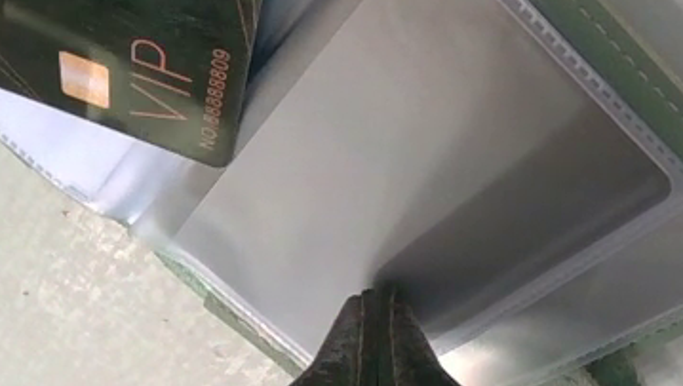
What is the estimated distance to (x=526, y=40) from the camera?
0.363ft

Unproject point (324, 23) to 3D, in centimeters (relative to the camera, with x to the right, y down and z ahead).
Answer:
(-0.2, -2.5, 12.1)

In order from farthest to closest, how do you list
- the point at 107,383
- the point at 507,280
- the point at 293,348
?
the point at 107,383, the point at 293,348, the point at 507,280

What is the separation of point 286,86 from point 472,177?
0.106ft

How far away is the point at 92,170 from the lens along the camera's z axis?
6.12 inches

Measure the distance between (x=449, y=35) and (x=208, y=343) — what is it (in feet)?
0.337

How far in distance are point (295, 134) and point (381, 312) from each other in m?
0.032

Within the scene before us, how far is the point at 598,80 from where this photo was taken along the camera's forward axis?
0.110 meters

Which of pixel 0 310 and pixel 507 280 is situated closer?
pixel 507 280

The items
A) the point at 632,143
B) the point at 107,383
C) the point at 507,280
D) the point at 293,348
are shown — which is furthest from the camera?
the point at 107,383

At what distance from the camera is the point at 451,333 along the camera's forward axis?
14.2 centimetres

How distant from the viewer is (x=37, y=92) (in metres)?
0.138

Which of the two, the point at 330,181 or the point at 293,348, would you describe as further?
the point at 293,348

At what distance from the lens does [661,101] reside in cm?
11.3

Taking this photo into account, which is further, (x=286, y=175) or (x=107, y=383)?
(x=107, y=383)

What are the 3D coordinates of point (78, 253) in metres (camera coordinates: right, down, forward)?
(-0.059, 0.014, 0.188)

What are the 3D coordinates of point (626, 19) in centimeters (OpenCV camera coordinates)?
(4.1, -2.5, 11.6)

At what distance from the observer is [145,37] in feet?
0.407

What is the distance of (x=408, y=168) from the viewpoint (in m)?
0.129

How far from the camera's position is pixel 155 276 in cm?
18.2

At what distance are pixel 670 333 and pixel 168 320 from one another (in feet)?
0.356
